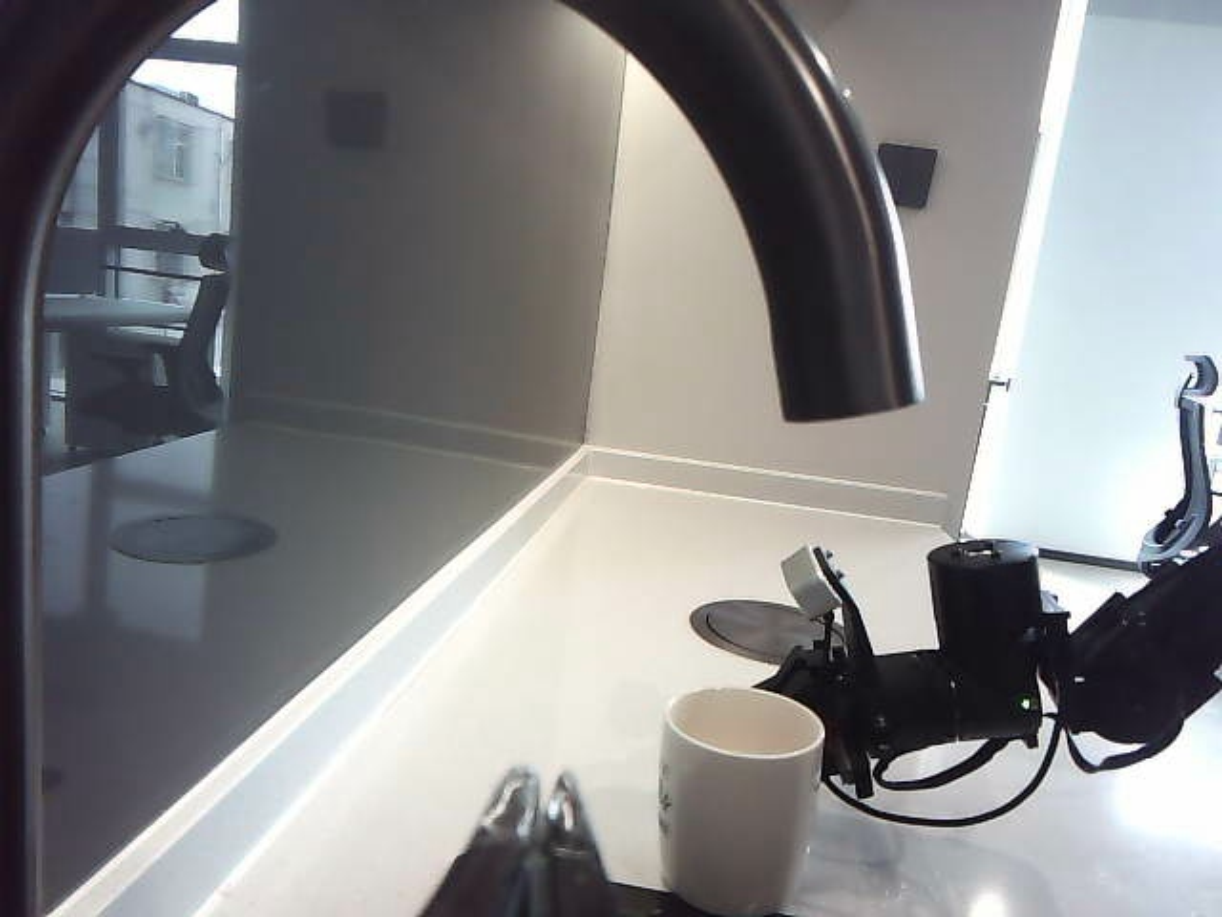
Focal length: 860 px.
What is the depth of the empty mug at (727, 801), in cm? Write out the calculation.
Actual size ≈ 8.3 cm
Endpoints: (658, 797), (815, 807)
Apparent size = √((815 − 658)² + (807 − 797)²) = 157 px
Distance from the camera = focal length × actual size / apparent size = 860 × 8.3 / 157 = 45.5 cm
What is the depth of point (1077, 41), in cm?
325.3
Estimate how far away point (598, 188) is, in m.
1.21
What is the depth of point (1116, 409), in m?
3.47
